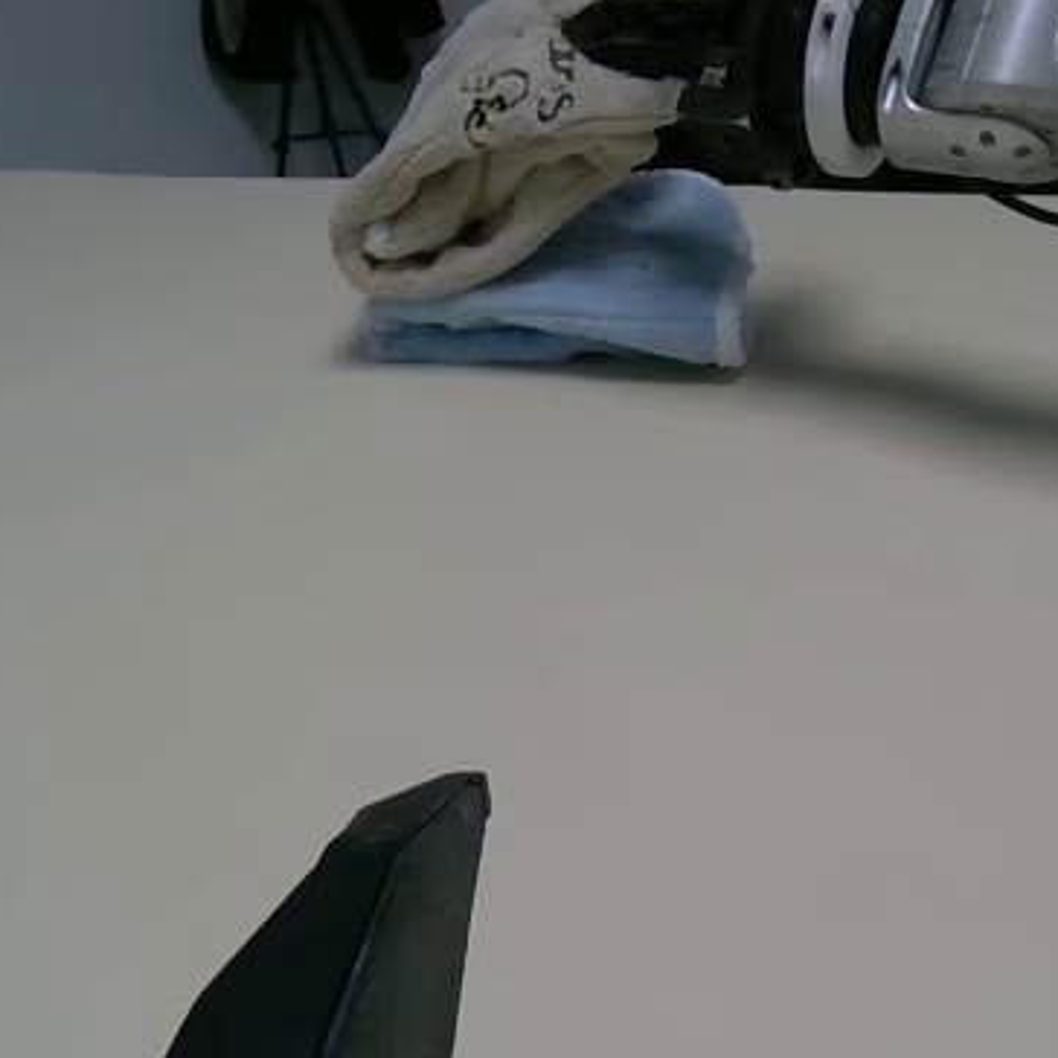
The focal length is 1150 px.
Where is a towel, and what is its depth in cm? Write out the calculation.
Location: (481, 135)
Opposite edges: (426, 68), (558, 230)
Size in the image = sqrt((558 - 426)^2 + (230 - 68)^2) = 209 px
Actual size ≈ 8.6 cm
Depth = focal length * actual size / size in the image = 1150 * 8.6 / 209 = 47.3 cm
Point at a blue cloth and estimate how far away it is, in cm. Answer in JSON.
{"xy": [571, 283], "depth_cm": 50.7}
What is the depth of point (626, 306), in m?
0.498
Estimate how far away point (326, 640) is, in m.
0.340
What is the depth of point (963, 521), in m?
0.387
